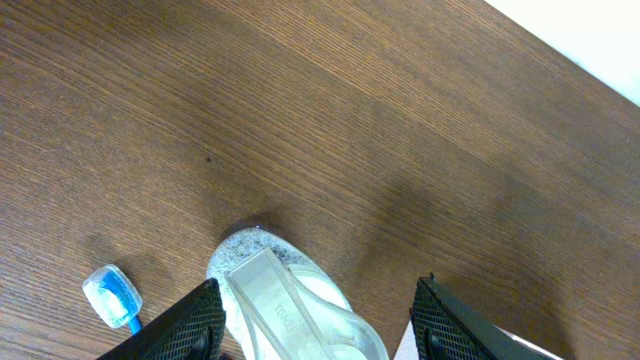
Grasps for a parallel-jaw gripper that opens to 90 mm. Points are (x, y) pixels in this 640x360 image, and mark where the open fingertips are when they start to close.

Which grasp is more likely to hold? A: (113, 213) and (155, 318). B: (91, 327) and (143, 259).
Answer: B

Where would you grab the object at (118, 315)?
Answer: [[86, 309], [149, 275]]

